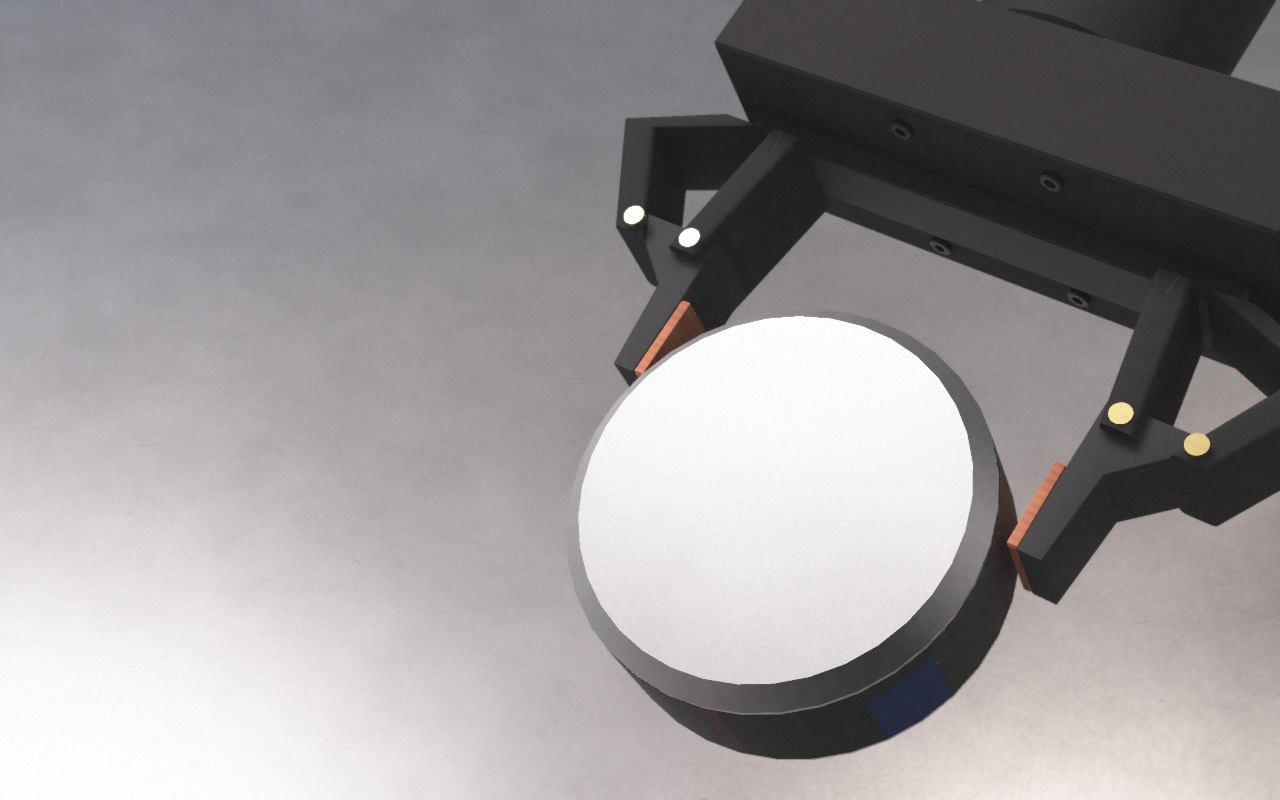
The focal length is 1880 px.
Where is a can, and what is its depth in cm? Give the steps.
Location: (795, 534)
Edges: (711, 330), (873, 744)
Apparent size = √((873 − 711)² + (744 − 330)²) = 445 px
Actual size ≈ 8.7 cm
Distance = focal length × actual size ÷ apparent size = 1880 × 8.7 ÷ 445 = 36.8 cm
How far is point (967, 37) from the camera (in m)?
0.38
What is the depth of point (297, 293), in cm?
86.1
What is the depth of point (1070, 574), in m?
0.35
